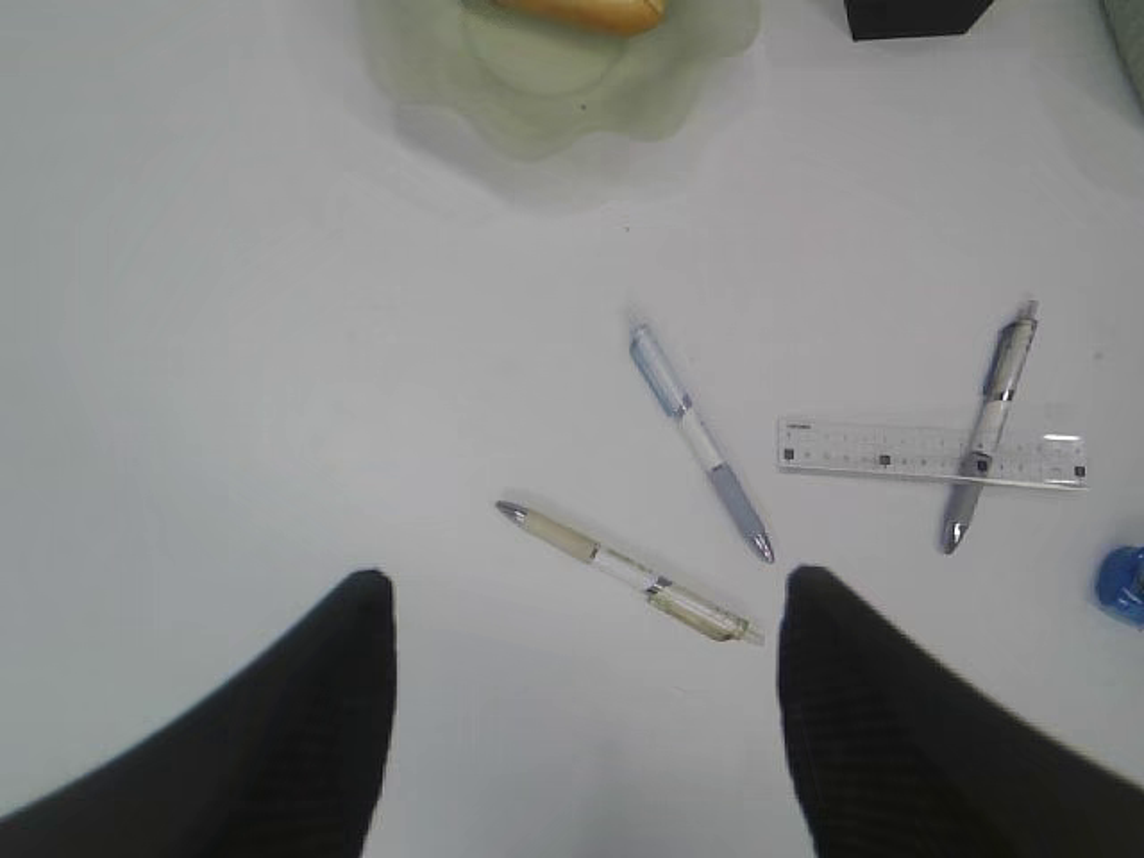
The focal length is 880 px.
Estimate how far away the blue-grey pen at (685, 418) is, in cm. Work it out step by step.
Actual size ≈ 14.0 cm
Opposite edges: (633, 330), (771, 562)
Size in the image = √((771 − 633)² + (562 − 330)²) = 270 px
Distance = focal length × actual size ÷ size in the image = 880 × 14.0 ÷ 270 = 45.6 cm
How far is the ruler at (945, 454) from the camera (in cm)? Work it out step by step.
Actual size ≈ 17.0 cm
Opposite edges: (779, 444), (1085, 463)
Size in the image = √((1085 − 779)² + (463 − 444)²) = 307 px
Distance = focal length × actual size ÷ size in the image = 880 × 17.0 ÷ 307 = 48.7 cm
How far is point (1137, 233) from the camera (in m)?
0.509
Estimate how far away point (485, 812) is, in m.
0.427
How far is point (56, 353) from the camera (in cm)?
44.5
